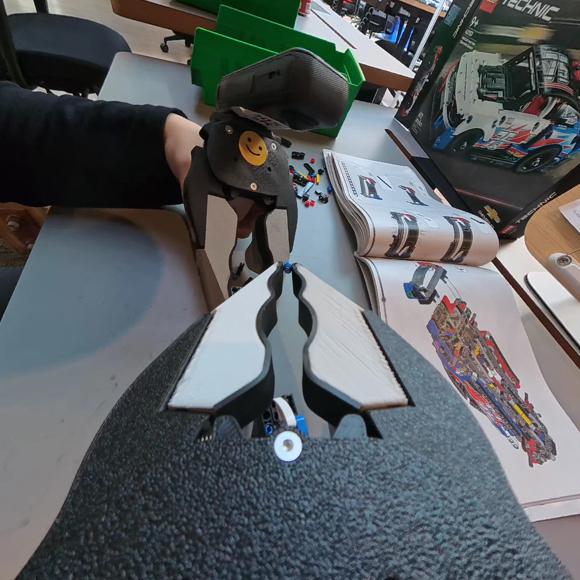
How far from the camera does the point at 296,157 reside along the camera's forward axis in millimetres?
420

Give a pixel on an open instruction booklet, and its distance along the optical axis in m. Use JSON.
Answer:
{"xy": [439, 345], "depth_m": 0.260}

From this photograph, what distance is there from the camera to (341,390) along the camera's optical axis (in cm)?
6.7

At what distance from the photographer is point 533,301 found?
353mm

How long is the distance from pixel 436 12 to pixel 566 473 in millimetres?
3341

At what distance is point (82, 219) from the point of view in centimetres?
25.6

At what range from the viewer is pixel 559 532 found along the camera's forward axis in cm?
19.3

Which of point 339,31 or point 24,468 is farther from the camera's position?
point 339,31

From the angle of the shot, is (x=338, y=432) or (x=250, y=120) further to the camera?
(x=250, y=120)

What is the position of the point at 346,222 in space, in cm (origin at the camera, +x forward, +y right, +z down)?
(35.7, 8.2, -10.0)

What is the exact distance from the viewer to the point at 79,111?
0.724 ft

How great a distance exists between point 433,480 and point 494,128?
599mm

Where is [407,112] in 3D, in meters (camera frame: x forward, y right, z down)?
(0.622, 0.300, -0.455)

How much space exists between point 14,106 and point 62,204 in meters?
0.083

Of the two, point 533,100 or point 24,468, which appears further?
point 533,100

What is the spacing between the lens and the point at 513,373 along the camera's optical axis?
266 millimetres

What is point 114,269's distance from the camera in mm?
232

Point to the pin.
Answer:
[287, 267]

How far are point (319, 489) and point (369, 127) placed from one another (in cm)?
71.0
